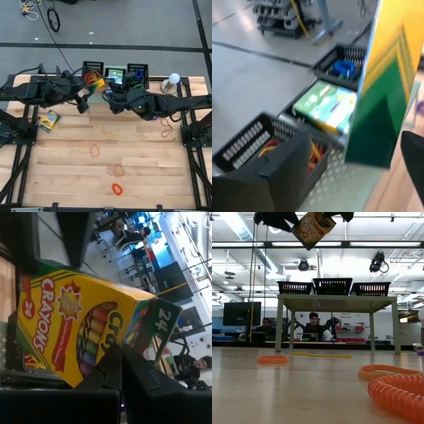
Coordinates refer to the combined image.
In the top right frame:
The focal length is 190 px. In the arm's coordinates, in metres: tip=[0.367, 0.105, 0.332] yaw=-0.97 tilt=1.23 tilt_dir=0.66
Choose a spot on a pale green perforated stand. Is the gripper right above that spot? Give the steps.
Pale green perforated stand: at (344, 182)
Where the gripper would land: (357, 141)
Error right in the image ≈ -0.037 m
Error up in the image ≈ 0.069 m (measured parallel to the ground, though from here the point appears below the landing spot)
Image right, in the arm's axes = (cos(yaw), sin(yaw)) = (cos(-0.97), sin(-0.97)) = (0.565, -0.825)
Image up, in the arm's axes = (-sin(yaw), cos(yaw)) = (0.825, 0.565)
Move = error right · image right + error up · image up = -0.037 · (0.565, -0.825) + 0.069 · (0.825, 0.565) = (0.036, 0.070) m
Goal = tip + move = (0.367, 0.105) + (0.036, 0.070) = (0.403, 0.175) m
Distance to move = √(0.036² + 0.070²) = 0.079 m
Lined up (within 0.02 m)? 0.079 ≥ 0.02, so no
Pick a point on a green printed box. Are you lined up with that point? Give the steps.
Green printed box: at (326, 109)
Where the gripper would land: (357, 141)
Error right in the image ≈ -0.053 m
Error up in the image ≈ 0.158 m
Image right, in the arm's axes = (cos(yaw), sin(yaw)) = (cos(-0.97), sin(-0.97)) = (0.565, -0.825)
Image up, in the arm's axes = (-sin(yaw), cos(yaw)) = (0.825, 0.565)
Move = error right · image right + error up · image up = -0.053 · (0.565, -0.825) + 0.158 · (0.825, 0.565) = (0.100, 0.133) m
Goal = tip + move = (0.367, 0.105) + (0.100, 0.133) = (0.467, 0.238) m
Distance to move = √(0.100² + 0.133²) = 0.166 m
Lined up (within 0.02 m)? 0.166 ≥ 0.02, so no
